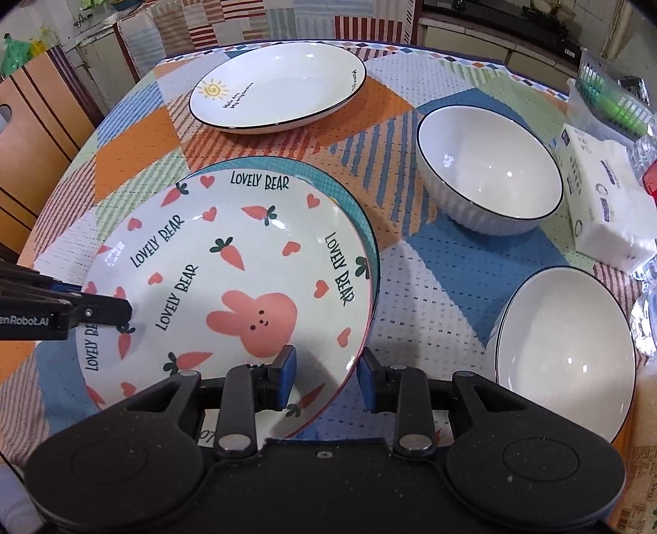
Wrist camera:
Along the camera's viewing axis, the surface at (269, 119) is 0.286m out.
The depth of the surface at (548, 299) is 0.155m.
Comparing the surface at (162, 101) and the surface at (287, 271), the smaller distance from the camera belongs to the surface at (287, 271).
Looking through the camera, the surface at (386, 101) is about 0.297m away.
The camera is separated from the surface at (438, 98) by 0.296m.
The z-distance from the camera to the surface at (353, 132) is 0.278m.
Measured point to point, the surface at (548, 299) and the surface at (386, 101) are 0.269m apart.
